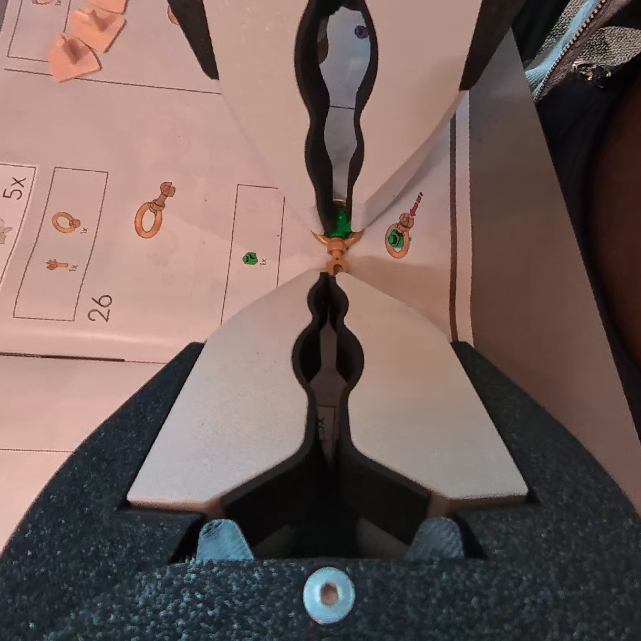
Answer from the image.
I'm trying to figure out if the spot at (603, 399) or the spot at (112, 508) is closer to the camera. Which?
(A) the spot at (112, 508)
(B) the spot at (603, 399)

(A)

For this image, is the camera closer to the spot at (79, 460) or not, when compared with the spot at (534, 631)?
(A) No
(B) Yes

(A)

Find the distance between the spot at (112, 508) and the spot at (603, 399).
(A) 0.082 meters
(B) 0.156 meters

(B)

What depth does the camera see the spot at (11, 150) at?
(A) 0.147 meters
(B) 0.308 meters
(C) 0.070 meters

(A)

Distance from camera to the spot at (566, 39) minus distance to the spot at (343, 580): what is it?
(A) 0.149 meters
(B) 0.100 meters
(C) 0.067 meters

(A)

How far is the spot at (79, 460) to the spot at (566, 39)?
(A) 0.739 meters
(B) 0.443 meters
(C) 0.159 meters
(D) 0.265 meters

(D)

